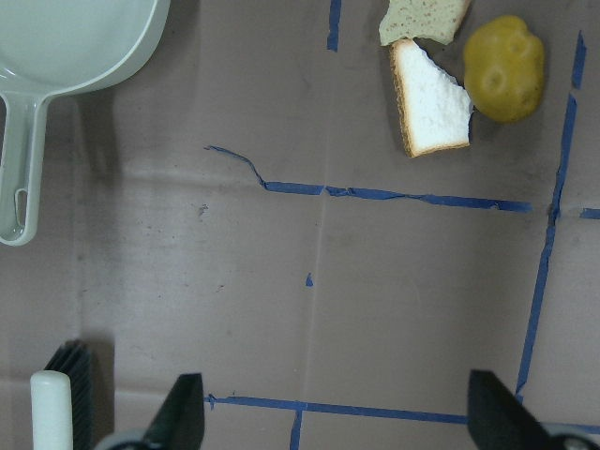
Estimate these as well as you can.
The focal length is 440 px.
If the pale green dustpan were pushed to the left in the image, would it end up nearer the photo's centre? no
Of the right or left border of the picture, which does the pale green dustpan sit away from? right
